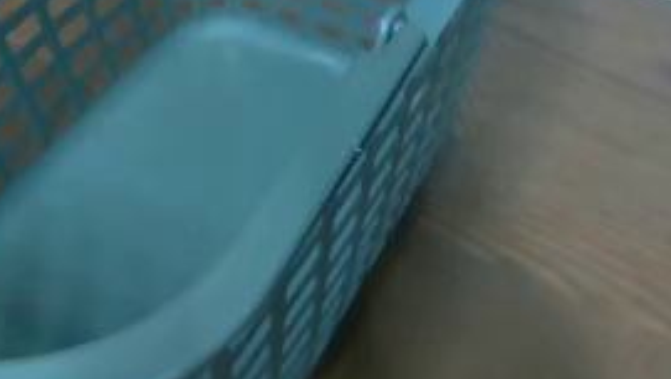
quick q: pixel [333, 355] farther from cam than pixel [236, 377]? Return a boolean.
True
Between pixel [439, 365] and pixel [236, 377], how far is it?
About 23.6 cm
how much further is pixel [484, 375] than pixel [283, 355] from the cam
About 14.2 cm
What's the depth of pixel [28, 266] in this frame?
About 51.2 cm
